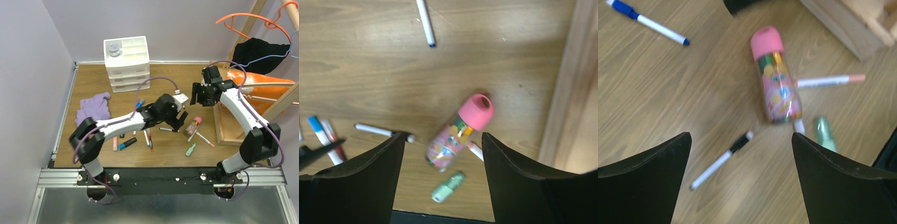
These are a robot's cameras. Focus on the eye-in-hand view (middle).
**Pick the farther one: the green highlighter at column 447, row 186 or the pink tube at column 460, row 130.**
green highlighter

**Looking at the picture, what's the actual width of the green highlighter at column 447, row 186? In centimeters, please. Leave out the unit.**
2.4

